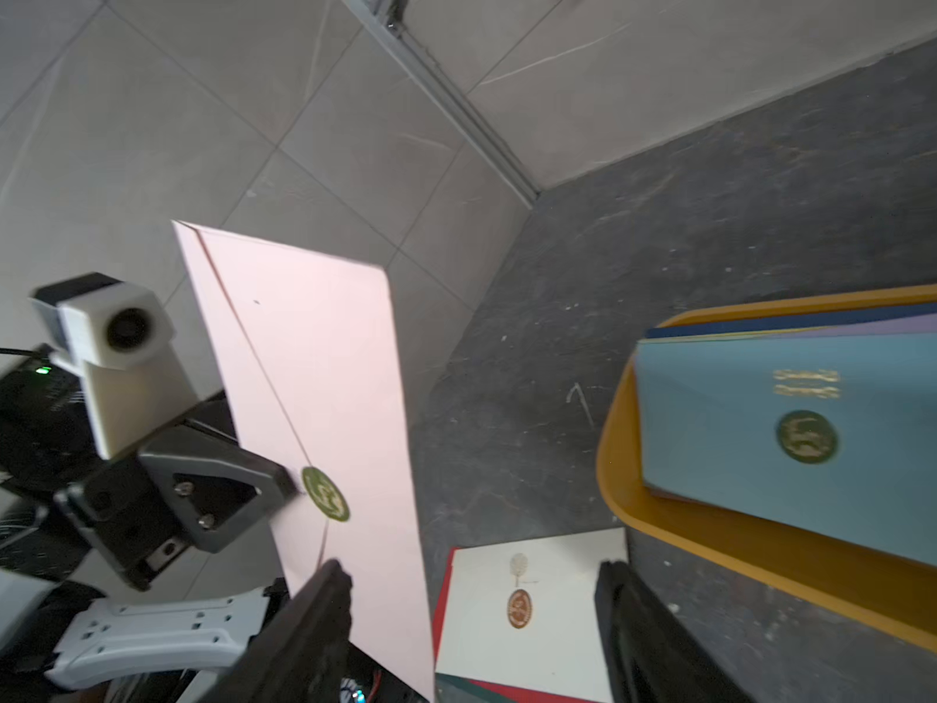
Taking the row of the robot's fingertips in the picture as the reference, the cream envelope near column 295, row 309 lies above it.
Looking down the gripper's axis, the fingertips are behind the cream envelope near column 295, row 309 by 50 millimetres.
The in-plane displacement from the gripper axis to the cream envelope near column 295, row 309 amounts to 57 millimetres to the left and 45 millimetres up.
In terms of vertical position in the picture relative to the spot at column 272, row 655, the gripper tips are further up.
